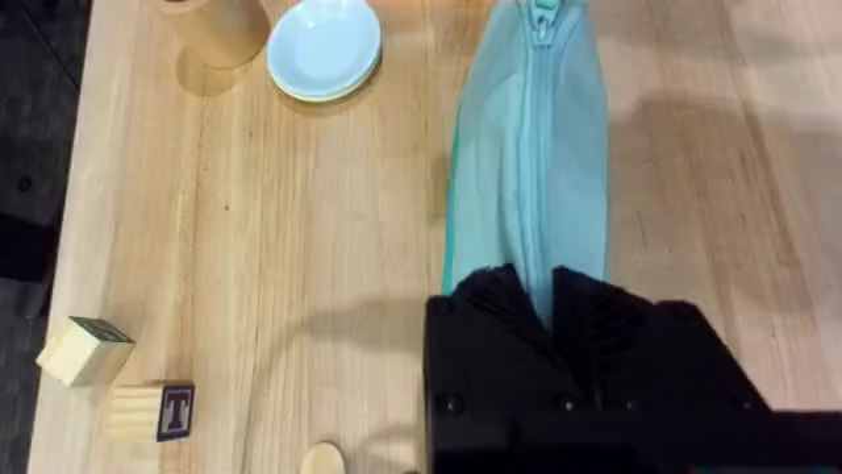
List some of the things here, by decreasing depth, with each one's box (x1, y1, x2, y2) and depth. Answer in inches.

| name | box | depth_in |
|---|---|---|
| small white plate | [267, 0, 382, 101] | 12.8 |
| wooden cup | [158, 0, 270, 68] | 12.4 |
| wooden alphabet block | [37, 317, 134, 386] | 10.7 |
| wooden alphabet block | [108, 382, 195, 442] | 10.1 |

